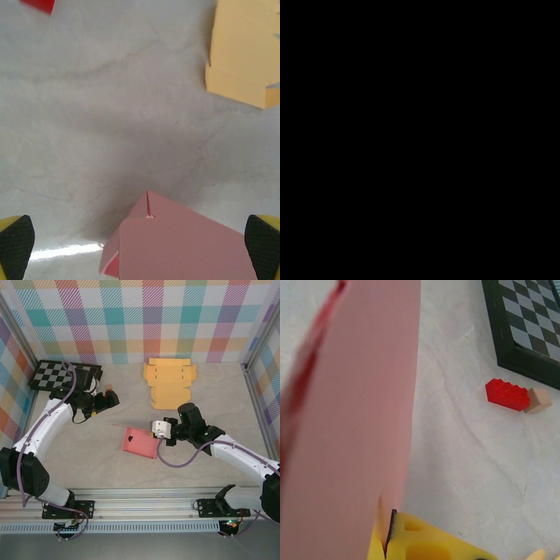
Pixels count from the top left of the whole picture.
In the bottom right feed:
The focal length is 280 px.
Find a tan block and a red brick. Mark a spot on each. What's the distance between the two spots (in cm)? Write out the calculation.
Tan block: pixel (538, 400), depth ≈ 41.9 cm
Red brick: pixel (507, 394), depth ≈ 41.3 cm
Difference across the image ≈ 5.1 cm
Depth difference = 41.9 - 41.3 = 0.6 cm
Distance = sqrt(difference across the image^2 + depth difference^2) = sqrt(5.1^2 + 0.6^2) = 5.1 cm
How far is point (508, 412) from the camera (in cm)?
42.4
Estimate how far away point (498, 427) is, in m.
0.400
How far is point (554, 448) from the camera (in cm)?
42.8
